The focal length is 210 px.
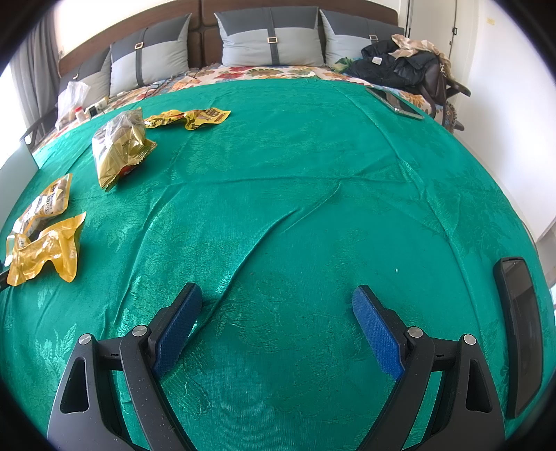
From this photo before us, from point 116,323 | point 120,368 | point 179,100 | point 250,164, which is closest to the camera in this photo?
point 120,368

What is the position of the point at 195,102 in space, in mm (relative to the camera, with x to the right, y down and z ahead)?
(-146, -233, 322)

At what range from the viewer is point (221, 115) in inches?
10.53

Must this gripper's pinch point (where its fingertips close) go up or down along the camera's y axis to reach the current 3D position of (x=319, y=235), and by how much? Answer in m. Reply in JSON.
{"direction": "up", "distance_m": 0.033}

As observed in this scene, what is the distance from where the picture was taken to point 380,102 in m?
0.345

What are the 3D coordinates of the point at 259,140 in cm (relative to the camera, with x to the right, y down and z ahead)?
(-1.8, -9.8, 22.1)

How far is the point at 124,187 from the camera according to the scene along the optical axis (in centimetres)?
18.0

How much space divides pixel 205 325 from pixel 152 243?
2.95 inches

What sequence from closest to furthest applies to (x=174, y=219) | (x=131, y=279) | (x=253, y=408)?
(x=253, y=408)
(x=131, y=279)
(x=174, y=219)

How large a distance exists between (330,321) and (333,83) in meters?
0.516

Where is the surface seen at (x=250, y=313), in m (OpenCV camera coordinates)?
(-0.014, 0.046, 0.112)

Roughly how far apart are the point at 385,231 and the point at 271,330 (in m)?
0.106

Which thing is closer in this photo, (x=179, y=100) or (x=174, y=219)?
(x=174, y=219)

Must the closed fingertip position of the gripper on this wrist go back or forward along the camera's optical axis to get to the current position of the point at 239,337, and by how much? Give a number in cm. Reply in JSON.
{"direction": "back", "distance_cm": 2.6}

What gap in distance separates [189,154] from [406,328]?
9.32 inches

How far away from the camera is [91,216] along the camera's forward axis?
0.157 metres

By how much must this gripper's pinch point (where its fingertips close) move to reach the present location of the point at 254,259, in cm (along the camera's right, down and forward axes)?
(-1.4, -1.8, 0.4)

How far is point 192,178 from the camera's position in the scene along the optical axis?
18.3 cm

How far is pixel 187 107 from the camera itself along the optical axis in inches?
12.17

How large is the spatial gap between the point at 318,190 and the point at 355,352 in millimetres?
124

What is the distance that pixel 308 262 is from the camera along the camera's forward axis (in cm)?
13.1

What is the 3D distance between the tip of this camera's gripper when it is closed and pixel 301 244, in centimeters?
3.3

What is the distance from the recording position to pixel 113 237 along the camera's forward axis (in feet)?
0.464

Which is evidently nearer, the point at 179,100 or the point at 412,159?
the point at 412,159

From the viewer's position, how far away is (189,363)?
0.093 m

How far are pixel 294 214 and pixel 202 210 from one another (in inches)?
2.73

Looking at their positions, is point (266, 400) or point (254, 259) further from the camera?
point (254, 259)
